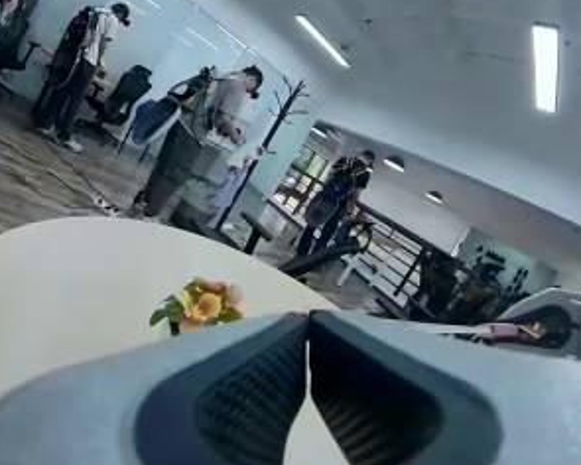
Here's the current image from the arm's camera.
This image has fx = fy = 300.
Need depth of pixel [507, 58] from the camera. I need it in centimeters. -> Looks like 284.9 cm.
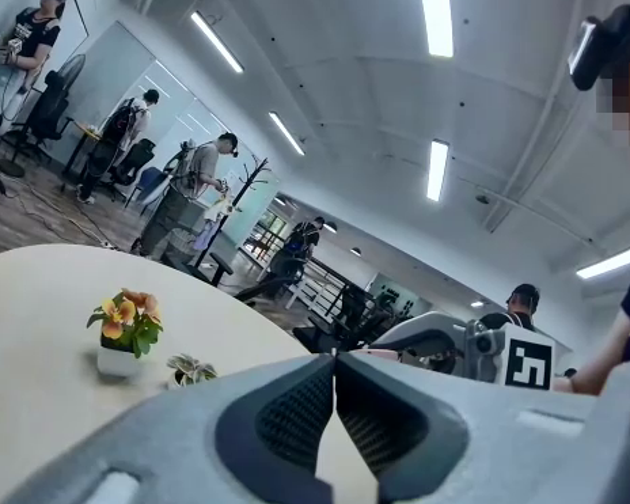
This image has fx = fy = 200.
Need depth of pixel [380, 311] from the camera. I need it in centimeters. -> Looks like 162.0 cm.
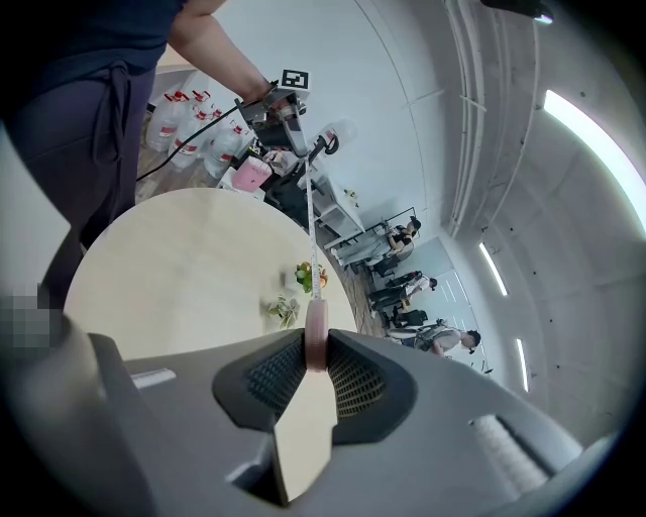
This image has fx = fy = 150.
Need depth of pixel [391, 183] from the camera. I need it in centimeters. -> Looks like 232.9 cm.
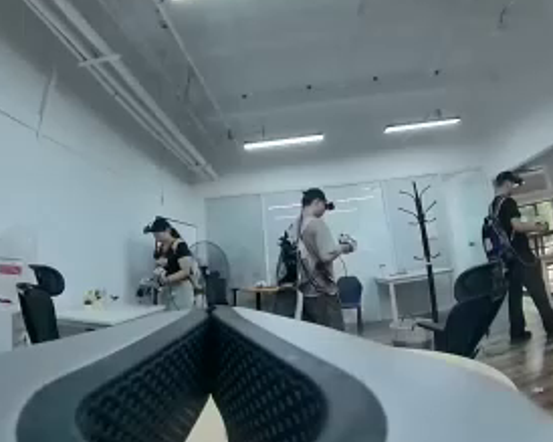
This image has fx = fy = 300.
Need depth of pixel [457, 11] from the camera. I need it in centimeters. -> Looks like 300.1 cm.
